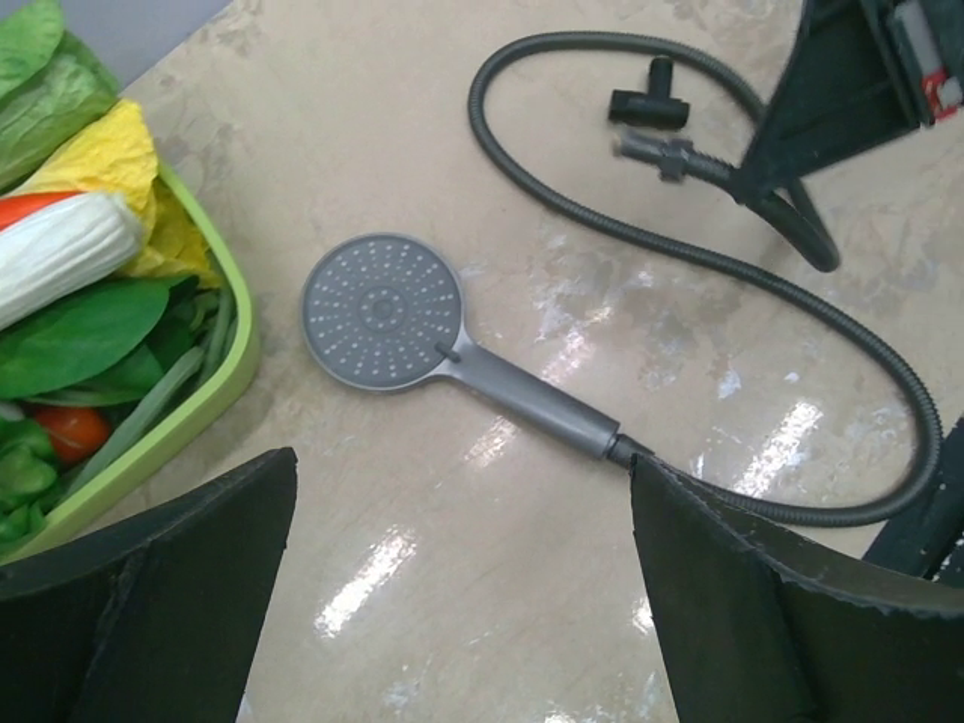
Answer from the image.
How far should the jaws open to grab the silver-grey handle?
About 1.2 in

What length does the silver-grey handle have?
About 5.0 in

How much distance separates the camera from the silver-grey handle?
About 16.0 in

